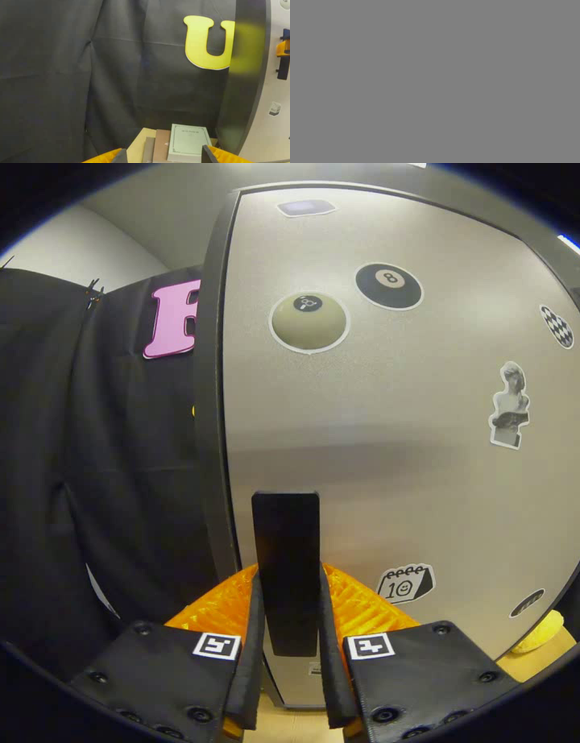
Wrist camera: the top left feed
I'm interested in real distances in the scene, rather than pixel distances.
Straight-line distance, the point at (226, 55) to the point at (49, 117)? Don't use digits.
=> one thousand seventy-one millimetres
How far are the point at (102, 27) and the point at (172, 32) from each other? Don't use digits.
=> four hundred seventy-one millimetres
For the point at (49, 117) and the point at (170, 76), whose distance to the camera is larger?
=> the point at (170, 76)
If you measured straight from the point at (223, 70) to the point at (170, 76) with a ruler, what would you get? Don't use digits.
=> three hundred twenty-three millimetres
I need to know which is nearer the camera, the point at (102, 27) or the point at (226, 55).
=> the point at (226, 55)
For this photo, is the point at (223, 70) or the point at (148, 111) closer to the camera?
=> the point at (223, 70)
